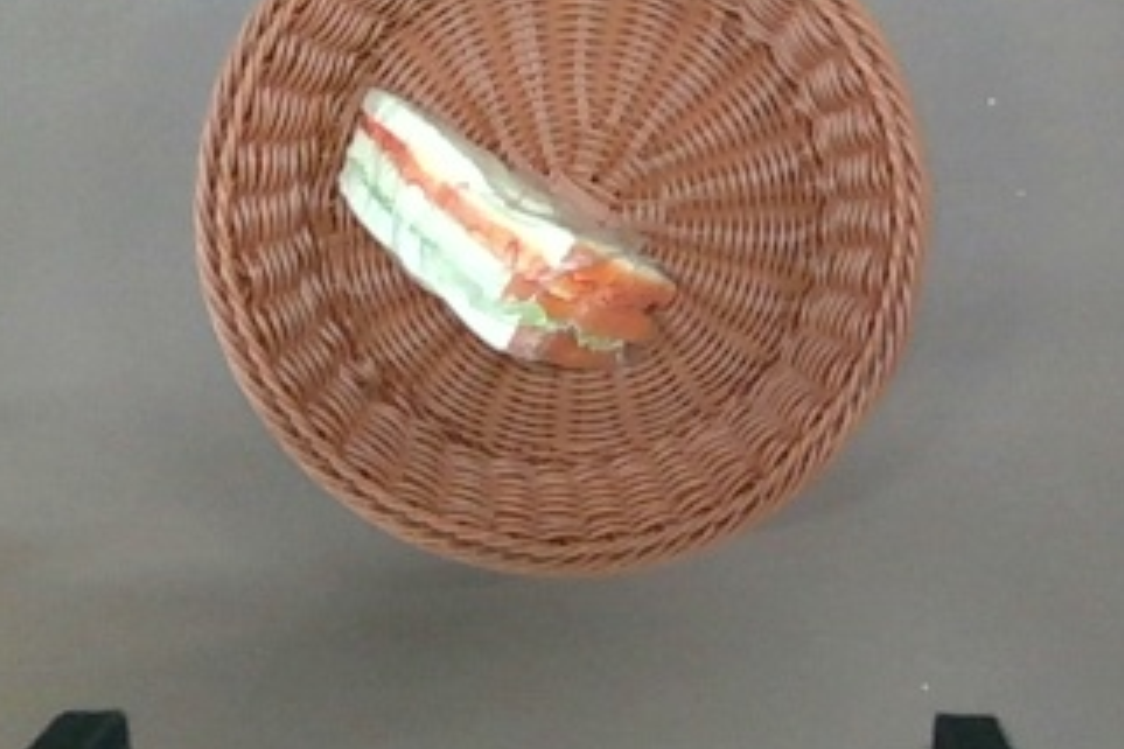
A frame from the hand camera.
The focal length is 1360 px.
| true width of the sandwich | 5.5 centimetres. |
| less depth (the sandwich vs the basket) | The sandwich. |
